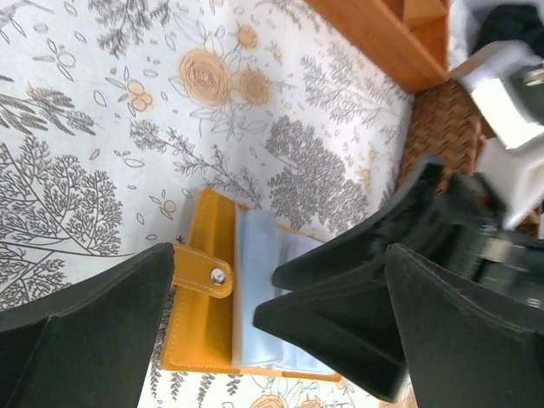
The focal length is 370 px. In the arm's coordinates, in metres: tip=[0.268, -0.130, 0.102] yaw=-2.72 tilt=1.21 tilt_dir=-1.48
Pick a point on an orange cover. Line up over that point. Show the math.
Orange cover: pixel (199, 343)
Where the gripper would land: (200, 259)
Offset right in the picture: about 0.009 m
Offset up in the picture: about -0.046 m
Picture right, in the arm's axes = (cos(yaw), sin(yaw)) = (cos(-2.72), sin(-2.72)) = (-0.912, -0.409)
Picture up, in the arm's axes = (-sin(yaw), cos(yaw)) = (0.409, -0.912)
Move = offset right * picture right + offset up * picture up = 0.009 * (-0.912, -0.409) + (-0.046) * (0.409, -0.912) = (-0.027, 0.038) m
New position = tip + move = (0.268, -0.130) + (-0.027, 0.038) = (0.241, -0.092) m
Distance to move = sqrt((-0.027)^2 + 0.038^2) = 0.047 m
Lined up before moving (within 0.02 m)? 0.047 >= 0.02, so no
